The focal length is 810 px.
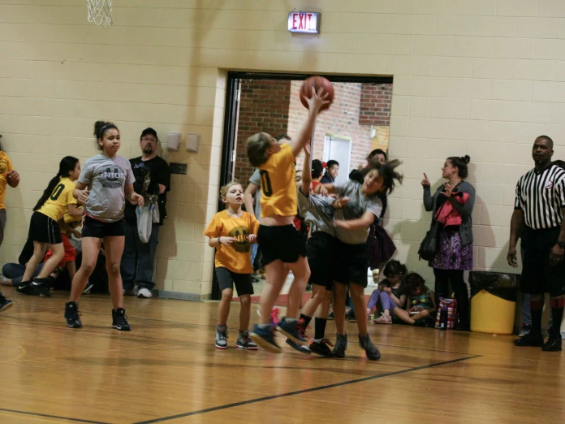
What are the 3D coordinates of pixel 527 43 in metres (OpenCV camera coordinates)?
(2.59, -1.78, 8.58)

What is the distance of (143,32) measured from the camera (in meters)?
9.61

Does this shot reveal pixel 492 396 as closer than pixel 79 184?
Yes

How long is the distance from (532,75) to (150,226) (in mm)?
4525

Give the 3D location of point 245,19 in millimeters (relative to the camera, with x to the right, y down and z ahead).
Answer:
(-425, -2220, 9268)

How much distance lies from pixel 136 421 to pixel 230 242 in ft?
8.25

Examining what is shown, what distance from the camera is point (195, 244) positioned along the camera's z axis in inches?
375

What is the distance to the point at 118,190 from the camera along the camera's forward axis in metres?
6.27

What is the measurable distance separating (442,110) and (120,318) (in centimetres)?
432

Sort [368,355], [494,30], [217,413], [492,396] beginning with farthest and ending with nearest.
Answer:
[494,30] → [368,355] → [492,396] → [217,413]

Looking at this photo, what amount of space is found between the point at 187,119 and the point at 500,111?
3541 millimetres

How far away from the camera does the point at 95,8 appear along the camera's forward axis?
32.3ft

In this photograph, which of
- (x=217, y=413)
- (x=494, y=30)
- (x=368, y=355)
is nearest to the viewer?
(x=217, y=413)

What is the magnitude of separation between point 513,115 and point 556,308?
7.40 feet

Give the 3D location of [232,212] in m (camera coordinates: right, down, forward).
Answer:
(-0.38, 0.00, 6.06)

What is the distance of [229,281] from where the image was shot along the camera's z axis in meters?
5.92

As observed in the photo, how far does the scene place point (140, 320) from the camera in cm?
721

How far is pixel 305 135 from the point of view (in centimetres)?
494

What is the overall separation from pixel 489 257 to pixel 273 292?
4.10m

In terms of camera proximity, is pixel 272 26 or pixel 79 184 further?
pixel 272 26

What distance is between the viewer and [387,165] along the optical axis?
5391 millimetres

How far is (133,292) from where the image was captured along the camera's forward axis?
31.2 feet

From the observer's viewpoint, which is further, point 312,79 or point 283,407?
point 312,79
